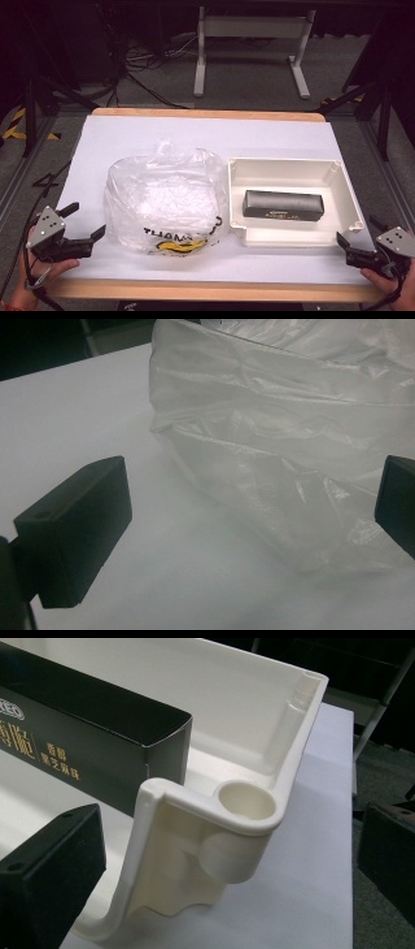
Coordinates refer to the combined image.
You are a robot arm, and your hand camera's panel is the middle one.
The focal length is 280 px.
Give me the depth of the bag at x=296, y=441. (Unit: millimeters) 144 mm, roughly.
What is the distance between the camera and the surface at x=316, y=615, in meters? About 0.127 m.
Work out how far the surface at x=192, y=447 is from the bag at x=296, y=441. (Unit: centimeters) That's roughly 5.7 cm.
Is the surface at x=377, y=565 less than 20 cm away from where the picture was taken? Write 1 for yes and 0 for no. 1
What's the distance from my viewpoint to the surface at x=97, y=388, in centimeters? The surface at x=97, y=388 sits about 33.9 cm away.
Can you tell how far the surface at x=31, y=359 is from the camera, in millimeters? Around 1425 mm.
